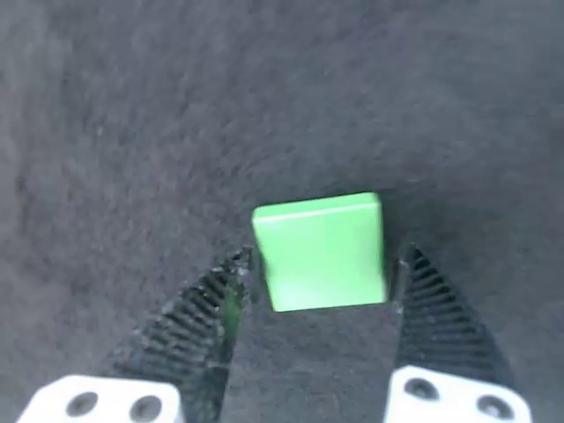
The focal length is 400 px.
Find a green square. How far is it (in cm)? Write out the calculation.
Position in the image: (322, 251)
Opposite edges: (262, 259), (384, 246)
Apparent size = sqrt((384 - 262)^2 + (259 - 246)^2) = 123 px
Real size: about 3.6 cm
Depth = focal length * real size / apparent size = 400 * 3.6 / 123 = 11.7 cm
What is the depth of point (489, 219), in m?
0.123
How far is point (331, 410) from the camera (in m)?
0.161
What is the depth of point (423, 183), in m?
0.118
